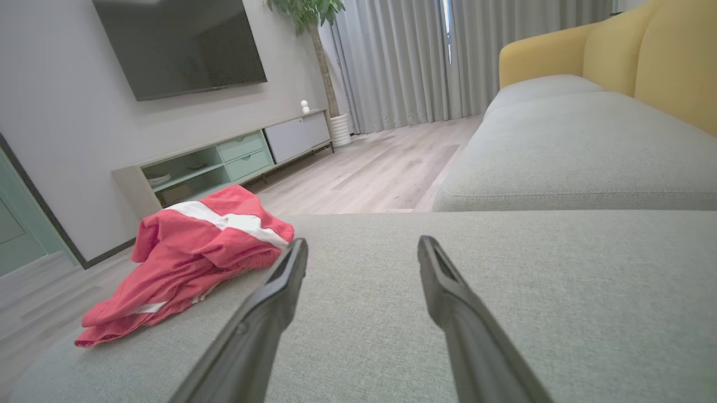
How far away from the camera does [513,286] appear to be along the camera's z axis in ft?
0.811

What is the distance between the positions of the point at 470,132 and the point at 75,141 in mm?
2842

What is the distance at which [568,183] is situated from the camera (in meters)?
0.485

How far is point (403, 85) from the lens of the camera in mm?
3456

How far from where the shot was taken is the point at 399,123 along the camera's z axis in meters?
3.690

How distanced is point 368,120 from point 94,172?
304.0cm

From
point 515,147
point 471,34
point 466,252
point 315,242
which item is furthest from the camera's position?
point 471,34

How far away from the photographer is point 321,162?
112.17 inches

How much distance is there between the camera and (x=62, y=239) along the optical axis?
5.001ft

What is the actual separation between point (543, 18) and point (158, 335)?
12.048 feet

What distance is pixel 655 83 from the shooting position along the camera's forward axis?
884 millimetres

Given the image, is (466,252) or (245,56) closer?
(466,252)

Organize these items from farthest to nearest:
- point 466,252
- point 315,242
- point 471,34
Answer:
point 471,34, point 315,242, point 466,252

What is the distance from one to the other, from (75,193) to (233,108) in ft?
4.330

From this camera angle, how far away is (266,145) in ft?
7.659

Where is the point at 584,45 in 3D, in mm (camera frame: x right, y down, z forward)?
(1612, -1283, 1893)

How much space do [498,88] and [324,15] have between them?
6.595 feet

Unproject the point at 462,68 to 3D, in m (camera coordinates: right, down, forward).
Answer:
(1.166, -1.755, 3.067)

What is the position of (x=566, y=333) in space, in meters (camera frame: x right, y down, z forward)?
(0.150, 0.079, 0.196)

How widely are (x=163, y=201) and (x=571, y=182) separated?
223.2 centimetres

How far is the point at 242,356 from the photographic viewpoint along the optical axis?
63 millimetres

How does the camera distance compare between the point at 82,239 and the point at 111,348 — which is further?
the point at 82,239

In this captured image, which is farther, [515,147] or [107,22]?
[107,22]
